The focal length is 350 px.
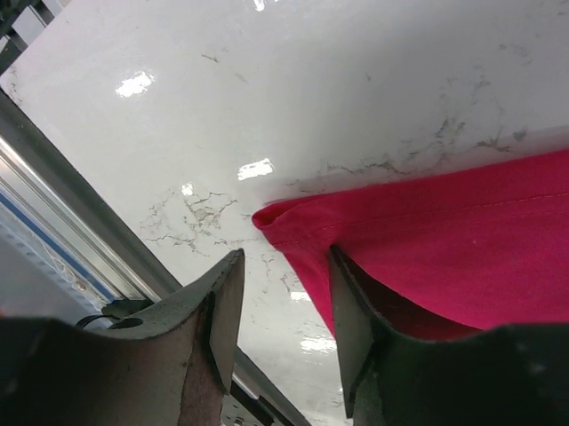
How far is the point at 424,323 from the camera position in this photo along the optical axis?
0.246 feet

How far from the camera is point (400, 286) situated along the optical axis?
14.3cm

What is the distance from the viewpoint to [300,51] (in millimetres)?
99

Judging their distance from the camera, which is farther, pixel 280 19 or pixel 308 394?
pixel 308 394

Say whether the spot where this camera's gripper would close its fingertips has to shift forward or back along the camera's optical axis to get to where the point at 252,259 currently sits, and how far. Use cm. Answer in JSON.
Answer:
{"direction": "forward", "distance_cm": 2.9}

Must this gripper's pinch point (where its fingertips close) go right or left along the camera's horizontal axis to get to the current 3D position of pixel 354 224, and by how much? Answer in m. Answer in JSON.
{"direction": "right", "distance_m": 0.025}

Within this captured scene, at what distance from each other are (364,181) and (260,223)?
0.167ft

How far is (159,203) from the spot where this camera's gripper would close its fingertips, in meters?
0.074

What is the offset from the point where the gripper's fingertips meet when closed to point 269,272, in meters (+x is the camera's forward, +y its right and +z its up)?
(0.031, -0.009, -0.012)

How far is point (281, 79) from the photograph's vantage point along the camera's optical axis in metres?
0.107

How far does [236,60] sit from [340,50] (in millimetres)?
33

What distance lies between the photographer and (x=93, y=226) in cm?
22.5

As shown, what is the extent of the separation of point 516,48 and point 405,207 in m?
0.053

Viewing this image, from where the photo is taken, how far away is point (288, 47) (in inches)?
3.91

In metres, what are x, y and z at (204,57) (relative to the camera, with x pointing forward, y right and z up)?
(0.112, -0.028, 0.051)

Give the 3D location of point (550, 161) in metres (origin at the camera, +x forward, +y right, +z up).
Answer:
(0.092, 0.069, 0.014)

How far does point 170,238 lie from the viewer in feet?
0.639

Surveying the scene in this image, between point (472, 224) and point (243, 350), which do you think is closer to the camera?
point (472, 224)

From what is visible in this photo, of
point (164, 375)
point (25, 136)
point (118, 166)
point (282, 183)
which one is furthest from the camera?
point (25, 136)

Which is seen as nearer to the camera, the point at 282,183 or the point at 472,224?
the point at 472,224

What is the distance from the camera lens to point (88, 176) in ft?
0.607

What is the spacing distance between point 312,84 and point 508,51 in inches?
1.98

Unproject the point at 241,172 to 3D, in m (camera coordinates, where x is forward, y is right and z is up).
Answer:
(0.140, -0.019, 0.017)

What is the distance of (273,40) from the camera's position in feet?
0.327

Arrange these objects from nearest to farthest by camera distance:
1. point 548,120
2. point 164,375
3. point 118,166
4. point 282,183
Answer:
point 164,375, point 548,120, point 282,183, point 118,166

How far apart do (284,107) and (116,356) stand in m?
0.088

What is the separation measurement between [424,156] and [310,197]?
1.75 inches
